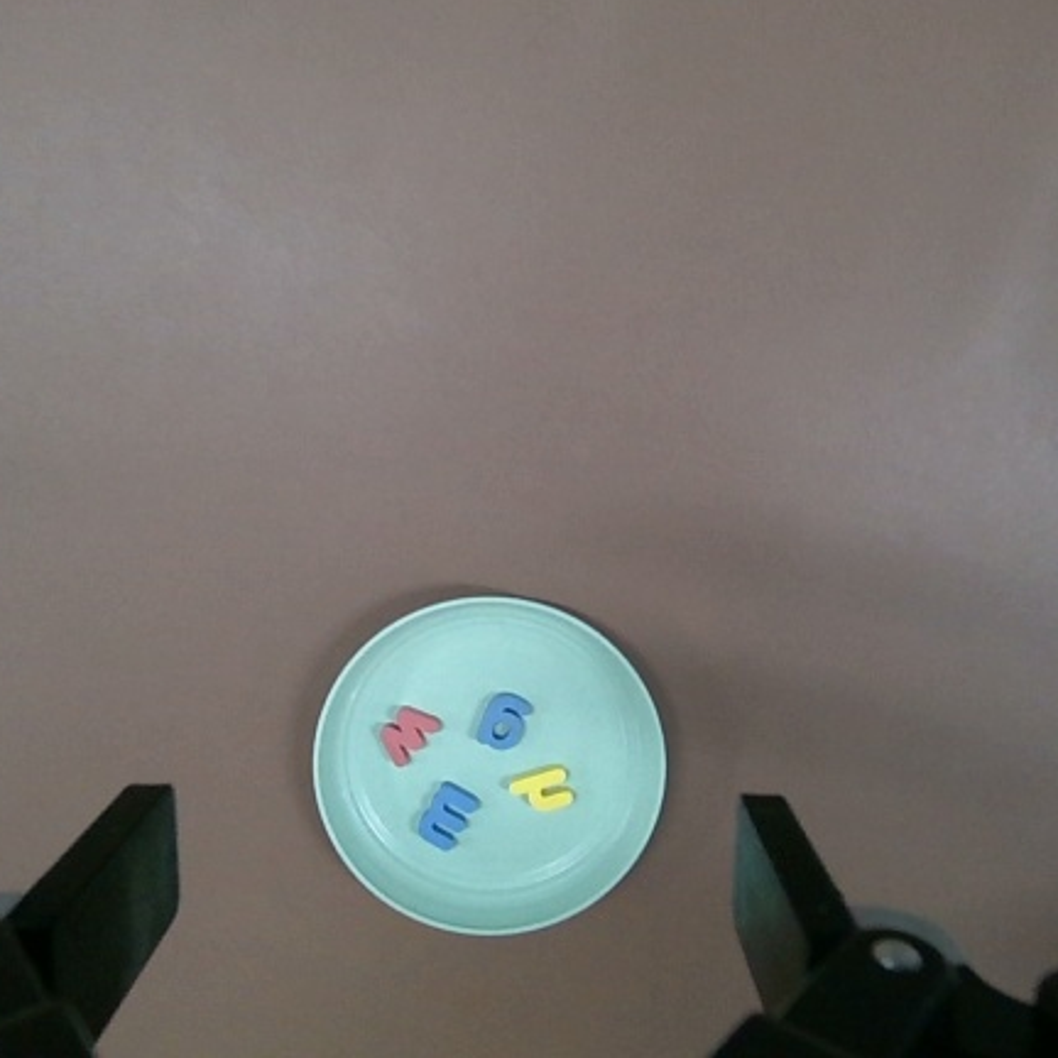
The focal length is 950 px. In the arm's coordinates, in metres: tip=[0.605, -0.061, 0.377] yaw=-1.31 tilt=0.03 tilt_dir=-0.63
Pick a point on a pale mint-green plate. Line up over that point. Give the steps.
Pale mint-green plate: pixel (525, 868)
Where the gripper would land: (487, 542)
Error right in the image ≈ 0.017 m
Error up in the image ≈ -0.195 m
Image right, in the arm's axes = (cos(yaw), sin(yaw)) = (cos(-1.31), sin(-1.31)) = (0.258, -0.966)
Image up, in the arm's axes = (-sin(yaw), cos(yaw)) = (0.966, 0.258)
Move = error right × image right + error up × image up = 0.017 × (0.258, -0.966) + (-0.195) × (0.966, 0.258) = (-0.184, -0.067) m
New position = tip + move = (0.605, -0.061) + (-0.184, -0.067) = (0.421, -0.128) m
Length of the move = √((-0.184)² + (-0.067)²) = 0.196 m
Already lined up (within 0.02 m)? 0.196 ≥ 0.02, so no
